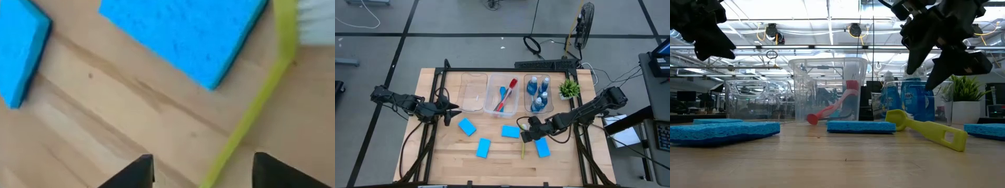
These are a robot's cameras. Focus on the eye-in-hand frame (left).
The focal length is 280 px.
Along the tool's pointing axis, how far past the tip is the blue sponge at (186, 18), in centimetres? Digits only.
8.9
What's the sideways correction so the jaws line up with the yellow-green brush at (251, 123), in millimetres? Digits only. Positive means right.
+38
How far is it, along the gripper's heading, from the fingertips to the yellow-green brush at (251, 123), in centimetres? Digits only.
6.9
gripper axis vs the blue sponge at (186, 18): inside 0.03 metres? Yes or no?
no
